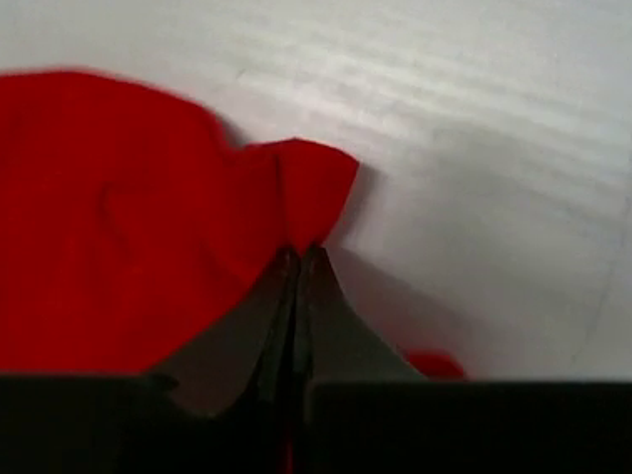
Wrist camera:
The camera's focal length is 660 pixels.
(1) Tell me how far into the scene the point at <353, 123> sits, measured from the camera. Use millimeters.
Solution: ~155 mm.
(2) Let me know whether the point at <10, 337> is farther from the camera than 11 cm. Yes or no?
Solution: Yes.
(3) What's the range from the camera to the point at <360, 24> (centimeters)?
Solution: ~15.2 cm.
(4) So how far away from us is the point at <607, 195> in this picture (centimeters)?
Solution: ~14.5 cm.
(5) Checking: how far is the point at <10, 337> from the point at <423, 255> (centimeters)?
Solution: ~10.9 cm.
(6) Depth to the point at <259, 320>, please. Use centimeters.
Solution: ~10.1 cm.
